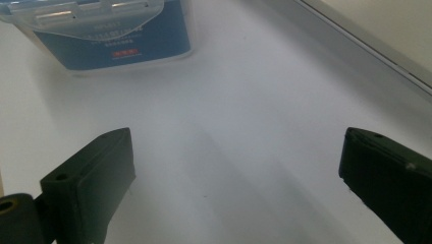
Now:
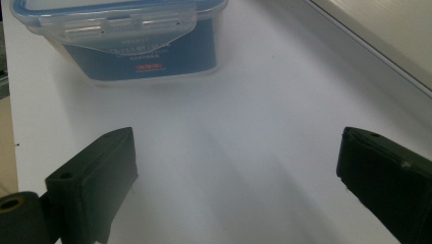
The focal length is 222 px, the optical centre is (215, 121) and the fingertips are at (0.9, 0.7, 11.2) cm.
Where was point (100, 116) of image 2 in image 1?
[83, 110]
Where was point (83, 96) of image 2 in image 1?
[62, 88]
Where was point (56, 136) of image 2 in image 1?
[40, 134]
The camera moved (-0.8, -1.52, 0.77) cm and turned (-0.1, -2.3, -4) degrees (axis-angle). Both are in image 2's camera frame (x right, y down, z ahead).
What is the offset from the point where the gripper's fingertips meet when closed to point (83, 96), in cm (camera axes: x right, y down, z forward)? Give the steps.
In image 1: (62, 88)
Lens distortion: small
Without the rotation = (62, 88) rotated by (0.1, 2.3, 4) degrees = (77, 78)
Disparity in y = 78 - 96 = -18 px
Pixels from centre = 78 - 121 = -43 px
Depth = (focal length * move down - pixels from centre * move ahead) / disparity = (222 * (-1.52) - (-43) * 0.77) / (-18) = (-337.44 - (-33.11)) / (-18) = -304.33 / (-18) = 16.9 cm
Right of the camera ~ -10.2 cm
Down from the camera ~ -2.0 cm
From the fingertips = (right, down, depth) - fingertips = (-10.2, -2.0, 16.9) - (0.9, 0.7, 11.2) = (-11.1, -2.7, 5.7) cm
Between the fingers? no
